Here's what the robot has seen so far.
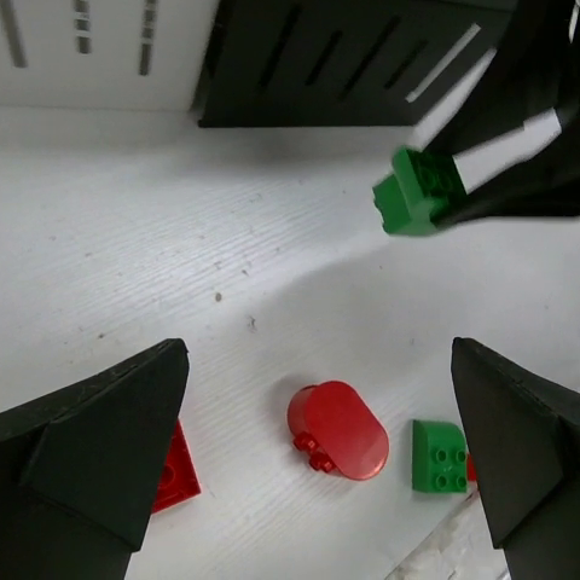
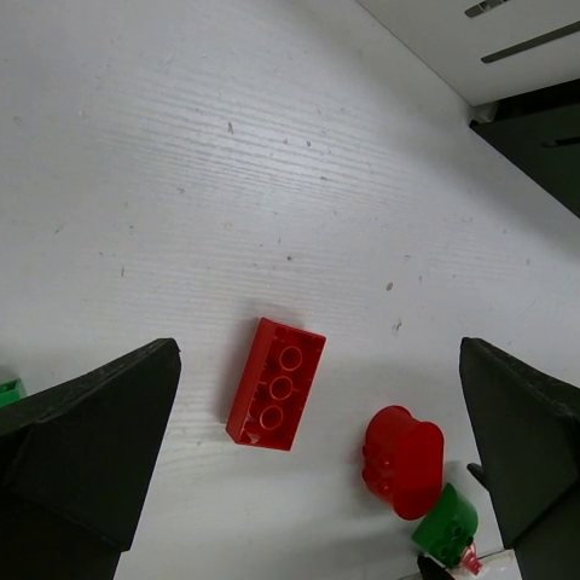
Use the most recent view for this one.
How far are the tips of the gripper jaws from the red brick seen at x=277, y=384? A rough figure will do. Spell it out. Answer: Eleven centimetres.
